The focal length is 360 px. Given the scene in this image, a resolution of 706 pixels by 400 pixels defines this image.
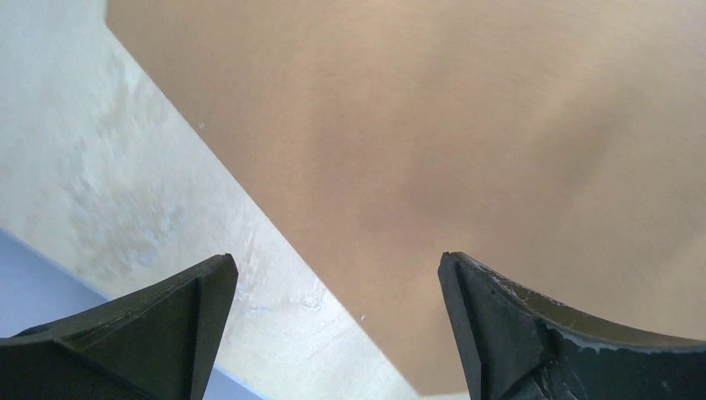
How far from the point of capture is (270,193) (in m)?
0.29

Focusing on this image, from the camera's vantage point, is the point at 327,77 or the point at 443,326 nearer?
the point at 327,77

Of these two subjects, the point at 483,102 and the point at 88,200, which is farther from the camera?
the point at 88,200

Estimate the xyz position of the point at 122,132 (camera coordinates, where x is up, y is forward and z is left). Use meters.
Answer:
(0.059, 0.294, 0.196)

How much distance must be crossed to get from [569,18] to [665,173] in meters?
0.12

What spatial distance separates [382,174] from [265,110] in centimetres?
10.1

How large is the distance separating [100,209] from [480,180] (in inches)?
12.68

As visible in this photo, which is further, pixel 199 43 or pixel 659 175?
pixel 199 43

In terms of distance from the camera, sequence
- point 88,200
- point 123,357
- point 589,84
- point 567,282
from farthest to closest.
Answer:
point 88,200, point 567,282, point 589,84, point 123,357

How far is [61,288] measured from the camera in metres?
0.34

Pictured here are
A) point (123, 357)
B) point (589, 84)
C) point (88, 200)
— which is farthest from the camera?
point (88, 200)

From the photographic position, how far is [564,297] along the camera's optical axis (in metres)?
0.27

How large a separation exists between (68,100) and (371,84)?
0.835ft

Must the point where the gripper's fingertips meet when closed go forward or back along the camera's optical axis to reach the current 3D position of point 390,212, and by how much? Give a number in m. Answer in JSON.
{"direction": "forward", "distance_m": 0.127}

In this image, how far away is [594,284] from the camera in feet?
0.86

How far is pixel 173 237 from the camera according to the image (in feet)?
1.01

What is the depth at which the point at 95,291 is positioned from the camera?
333mm

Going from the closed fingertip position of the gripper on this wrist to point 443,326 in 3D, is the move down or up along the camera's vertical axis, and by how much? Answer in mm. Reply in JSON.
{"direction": "down", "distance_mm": 74}

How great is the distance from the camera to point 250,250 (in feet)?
0.98

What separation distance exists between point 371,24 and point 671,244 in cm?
26.2

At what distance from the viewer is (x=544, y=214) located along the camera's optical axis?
0.26 metres

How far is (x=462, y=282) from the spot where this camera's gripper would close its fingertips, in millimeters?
49

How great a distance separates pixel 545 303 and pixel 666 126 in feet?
0.74

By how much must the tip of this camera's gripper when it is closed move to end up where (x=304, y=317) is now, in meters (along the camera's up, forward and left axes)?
(-0.072, 0.156, 0.038)

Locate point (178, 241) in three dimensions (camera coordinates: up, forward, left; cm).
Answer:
(-3.3, 30.7, 15.5)

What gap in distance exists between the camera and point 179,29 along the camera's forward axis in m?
0.27

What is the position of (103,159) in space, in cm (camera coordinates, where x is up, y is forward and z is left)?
(3.7, 30.2, 21.7)
